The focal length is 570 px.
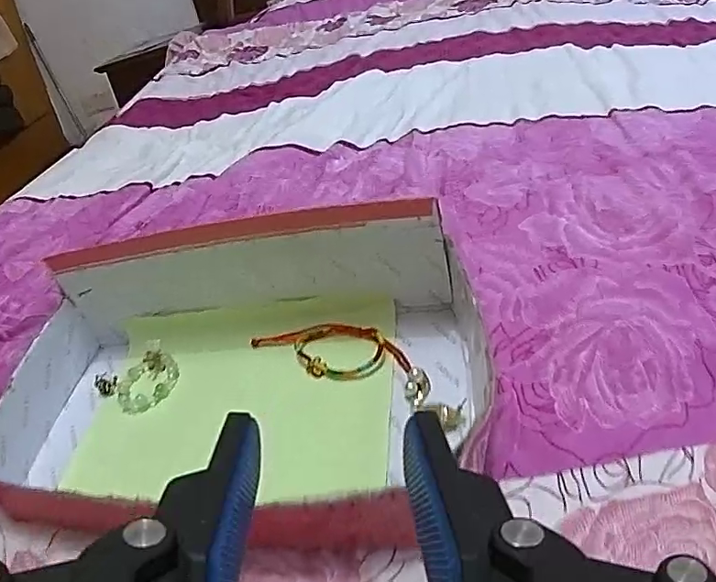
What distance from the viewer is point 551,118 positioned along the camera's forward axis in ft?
1.796

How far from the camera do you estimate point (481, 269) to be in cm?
36.6

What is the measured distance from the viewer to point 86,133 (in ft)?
7.586

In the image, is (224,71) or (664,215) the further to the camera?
(224,71)

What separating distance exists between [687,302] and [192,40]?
1.484 m

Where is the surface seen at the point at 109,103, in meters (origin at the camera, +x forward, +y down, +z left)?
(2.217, -0.834, 1.092)

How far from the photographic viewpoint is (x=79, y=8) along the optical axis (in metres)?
1.959

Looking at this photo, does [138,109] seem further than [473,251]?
Yes

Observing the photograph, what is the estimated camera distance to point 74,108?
2249 millimetres

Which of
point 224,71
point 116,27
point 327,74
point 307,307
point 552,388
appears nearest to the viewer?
point 552,388

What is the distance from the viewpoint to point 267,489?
0.874 feet

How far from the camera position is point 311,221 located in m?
0.312

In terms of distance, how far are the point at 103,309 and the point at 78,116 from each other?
2344 millimetres

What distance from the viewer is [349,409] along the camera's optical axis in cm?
29.9

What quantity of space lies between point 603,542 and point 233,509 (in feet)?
0.600

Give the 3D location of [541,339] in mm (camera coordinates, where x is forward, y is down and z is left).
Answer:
(303, 27, -103)

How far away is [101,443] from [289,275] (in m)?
0.158

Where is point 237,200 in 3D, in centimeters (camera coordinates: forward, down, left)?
(52.5, -8.7, 11.4)

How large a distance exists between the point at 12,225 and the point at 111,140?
0.273 metres

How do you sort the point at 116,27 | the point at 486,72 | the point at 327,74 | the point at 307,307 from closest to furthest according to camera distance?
the point at 307,307 < the point at 486,72 < the point at 327,74 < the point at 116,27

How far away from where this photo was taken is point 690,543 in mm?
188

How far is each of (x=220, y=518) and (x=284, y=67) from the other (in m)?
1.099

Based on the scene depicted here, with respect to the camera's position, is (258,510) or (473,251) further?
(473,251)
